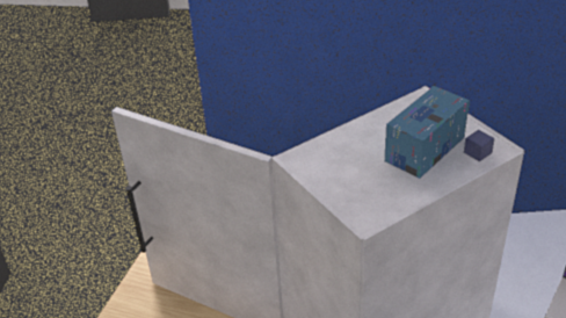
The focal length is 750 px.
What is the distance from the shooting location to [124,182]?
2.81 metres

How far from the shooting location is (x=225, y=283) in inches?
57.28

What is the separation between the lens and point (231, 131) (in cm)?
190.2

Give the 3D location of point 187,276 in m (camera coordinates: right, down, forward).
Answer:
(-0.193, 0.237, 1.510)

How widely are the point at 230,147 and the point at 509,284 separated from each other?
70.6 centimetres

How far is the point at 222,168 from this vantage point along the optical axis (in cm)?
125.2

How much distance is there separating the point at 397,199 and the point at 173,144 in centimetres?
40.3

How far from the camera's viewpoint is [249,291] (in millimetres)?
1429

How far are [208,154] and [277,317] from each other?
377 mm

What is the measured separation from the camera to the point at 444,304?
129.0 cm

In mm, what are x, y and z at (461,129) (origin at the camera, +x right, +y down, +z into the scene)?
(279, -46, 1180)

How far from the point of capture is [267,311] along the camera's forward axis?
4.722 ft

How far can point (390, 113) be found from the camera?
126.8 centimetres
